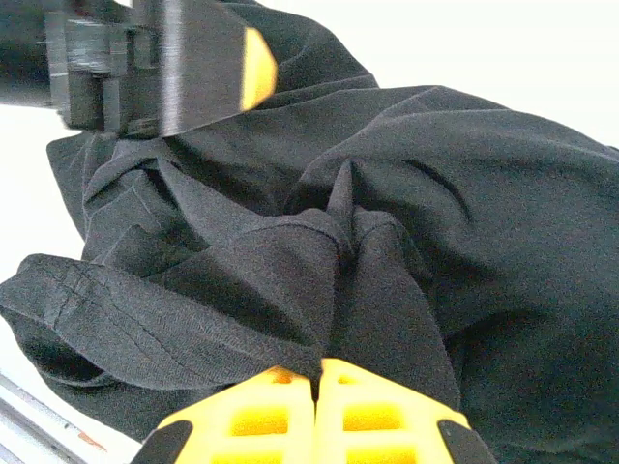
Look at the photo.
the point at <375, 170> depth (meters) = 0.181
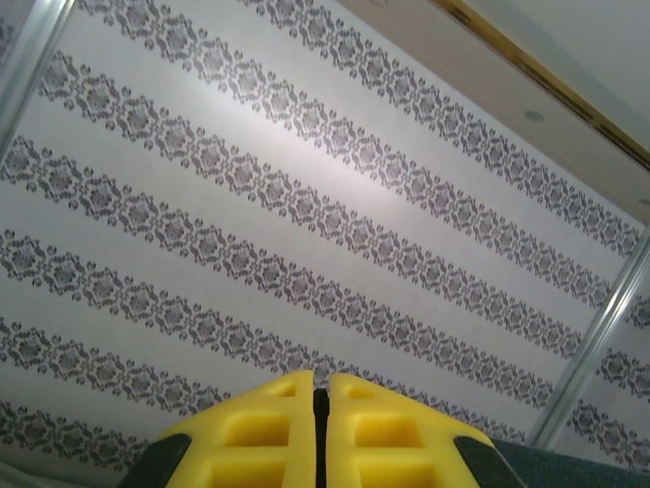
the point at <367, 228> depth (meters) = 0.746
